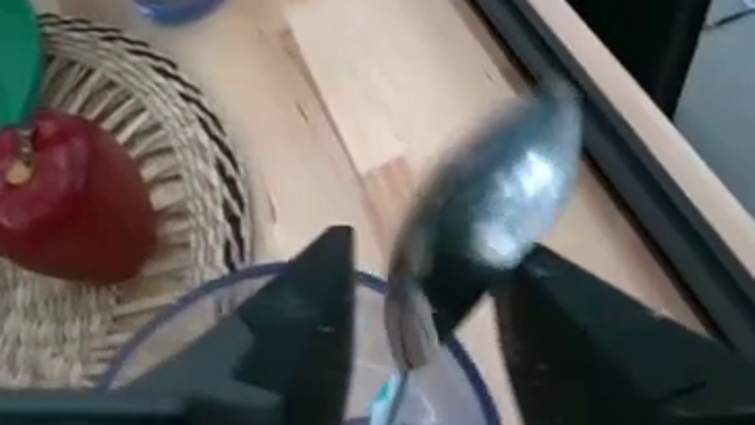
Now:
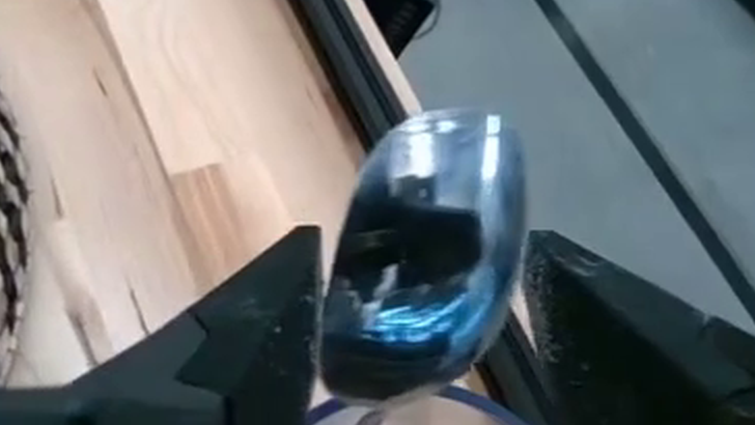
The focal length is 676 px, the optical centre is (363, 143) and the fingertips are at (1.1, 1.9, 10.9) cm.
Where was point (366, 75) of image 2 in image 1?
[537, 46]
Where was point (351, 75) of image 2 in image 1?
[523, 49]
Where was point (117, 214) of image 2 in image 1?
[317, 211]
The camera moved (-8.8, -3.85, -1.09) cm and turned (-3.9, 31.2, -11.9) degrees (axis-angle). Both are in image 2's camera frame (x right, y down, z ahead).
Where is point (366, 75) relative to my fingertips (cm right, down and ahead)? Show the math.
Same point in image 1: (537, 46)
Lens distortion: small
Corrected for the turn = (537, 46) rotated by (3.9, -31.2, 11.9) degrees = (184, -3)
Disparity in x = 184 − 366 = -182 px
Pixels from centre = 184 − 363 = -179 px
Depth = (focal length × move right − pixels from centre × move ahead) / disparity = (676 × (-8.8) − (-179) × (-1.09)) / (-182) = (-5948.8 − 195.11) / (-182) = -6143.91 / (-182) = 33.8 cm
Right of the camera = (x − centre x) × depth / focal length = (366 − 363) × 33.8 / 676 = 0.1 cm
Down from the camera = (y − centre y) × depth / focal length = (75 − 143) × 33.8 / 676 = -3.4 cm
Offset = (right, down, depth) − fingertips = (0.1, -3.4, 33.8) − (1.1, 1.9, 10.9) = (-1.0, -5.3, 22.9) cm
Between the fingers? no
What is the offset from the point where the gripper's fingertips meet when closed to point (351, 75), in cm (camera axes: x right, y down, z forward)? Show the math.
Same point in image 1: (523, 49)
Lens distortion: small
Corrected for the turn = (523, 49) rotated by (3.9, -31.2, 11.9) degrees = (169, -4)
Disparity in x = 169 − 351 = -182 px
Pixels from centre = 169 − 363 = -194 px
Depth = (focal length × move right − pixels from centre × move ahead) / disparity = (676 × (-8.8) − (-194) × (-1.09)) / (-182) = (-5948.8 − 211.46) / (-182) = -6160.26 / (-182) = 33.8 cm
Right of the camera = (x − centre x) × depth / focal length = (351 − 363) × 33.8 / 676 = -0.6 cm
Down from the camera = (y − centre y) × depth / focal length = (75 − 143) × 33.8 / 676 = -3.4 cm
Offset = (right, down, depth) − fingertips = (-0.6, -3.4, 33.8) − (1.1, 1.9, 10.9) = (-1.7, -5.3, 22.9) cm
Between the fingers? no
